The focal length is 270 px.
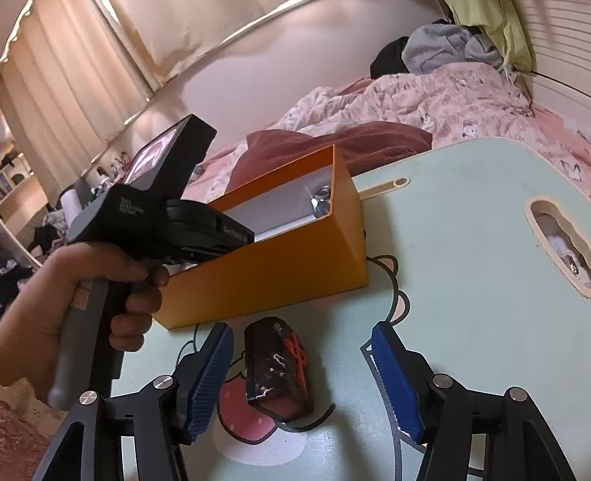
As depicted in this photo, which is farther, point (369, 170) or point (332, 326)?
point (369, 170)

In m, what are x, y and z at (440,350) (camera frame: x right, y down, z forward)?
(0.082, 0.061, 0.130)

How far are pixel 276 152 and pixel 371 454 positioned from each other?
0.401m

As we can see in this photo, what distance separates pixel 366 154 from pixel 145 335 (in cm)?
37.0

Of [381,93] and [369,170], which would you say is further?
[381,93]

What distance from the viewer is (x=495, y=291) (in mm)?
135

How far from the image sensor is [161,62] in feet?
3.743

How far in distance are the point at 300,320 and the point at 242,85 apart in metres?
1.367

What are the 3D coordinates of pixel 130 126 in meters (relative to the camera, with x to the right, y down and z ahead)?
(-1.042, -0.734, 1.407)

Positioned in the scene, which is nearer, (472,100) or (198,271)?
(198,271)

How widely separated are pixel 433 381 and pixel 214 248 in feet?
0.520

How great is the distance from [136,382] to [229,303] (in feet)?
0.521

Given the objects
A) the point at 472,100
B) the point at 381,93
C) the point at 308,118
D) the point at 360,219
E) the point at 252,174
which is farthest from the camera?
the point at 308,118

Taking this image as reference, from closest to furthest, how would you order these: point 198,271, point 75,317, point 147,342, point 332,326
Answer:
1. point 75,317
2. point 332,326
3. point 198,271
4. point 147,342

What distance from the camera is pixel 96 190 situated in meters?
1.610

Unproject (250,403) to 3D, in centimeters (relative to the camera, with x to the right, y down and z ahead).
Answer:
(-2.4, 8.5, 12.4)

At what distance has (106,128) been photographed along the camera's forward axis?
4.353 feet

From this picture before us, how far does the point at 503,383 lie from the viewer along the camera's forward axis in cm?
9.5

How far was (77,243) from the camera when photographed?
121 millimetres

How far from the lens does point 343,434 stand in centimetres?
12.0

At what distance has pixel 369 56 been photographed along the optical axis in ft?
3.442

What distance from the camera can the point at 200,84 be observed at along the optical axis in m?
1.233

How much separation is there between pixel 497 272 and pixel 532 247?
3.6 centimetres
